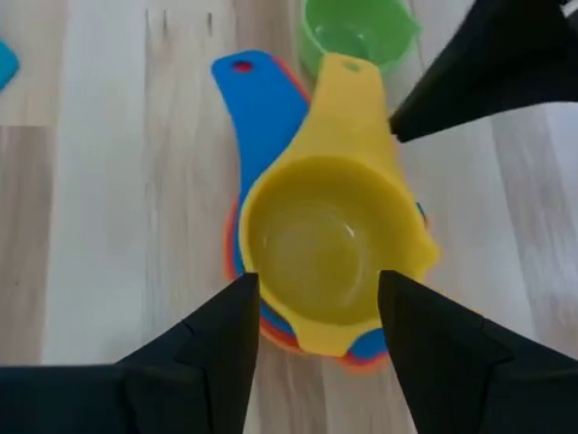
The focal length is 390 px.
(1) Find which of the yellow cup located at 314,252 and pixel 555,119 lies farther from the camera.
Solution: Pixel 555,119 is further.
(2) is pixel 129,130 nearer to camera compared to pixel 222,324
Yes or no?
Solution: No.
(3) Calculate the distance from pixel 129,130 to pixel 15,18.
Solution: Roughly 0.097 m.
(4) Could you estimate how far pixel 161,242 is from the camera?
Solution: 0.205 m, roughly.
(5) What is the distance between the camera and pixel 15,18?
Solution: Estimated at 0.224 m.
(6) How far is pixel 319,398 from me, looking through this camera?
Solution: It's roughly 0.198 m from the lens.
